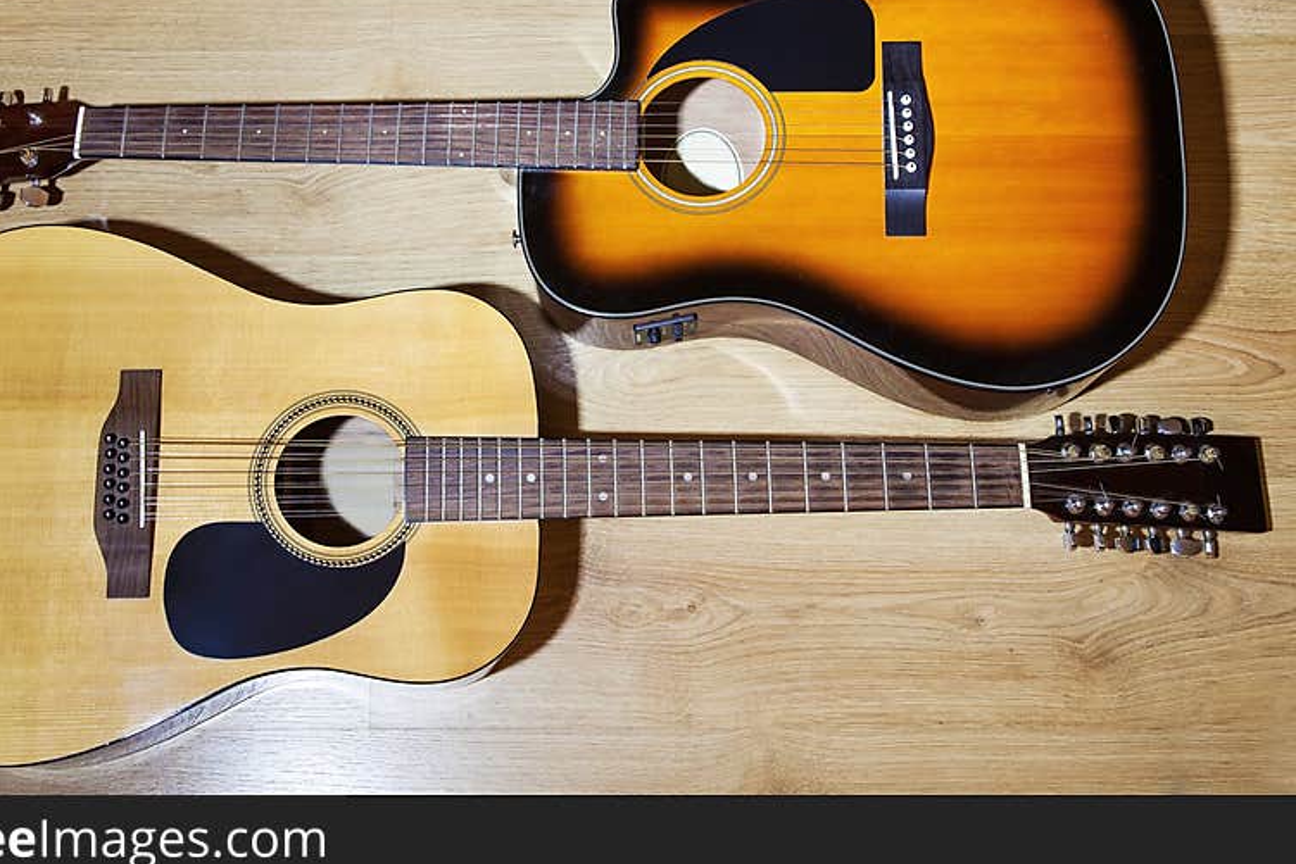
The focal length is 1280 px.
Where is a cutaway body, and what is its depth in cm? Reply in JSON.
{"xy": [893, 164], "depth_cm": 98.6}
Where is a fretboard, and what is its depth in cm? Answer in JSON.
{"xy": [699, 478], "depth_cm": 97.7}
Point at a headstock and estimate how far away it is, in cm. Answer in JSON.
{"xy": [1148, 483], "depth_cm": 92.8}
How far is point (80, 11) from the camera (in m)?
1.160
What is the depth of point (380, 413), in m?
0.974
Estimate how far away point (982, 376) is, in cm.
96.5
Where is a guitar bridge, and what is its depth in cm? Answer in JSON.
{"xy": [128, 485], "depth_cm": 95.8}
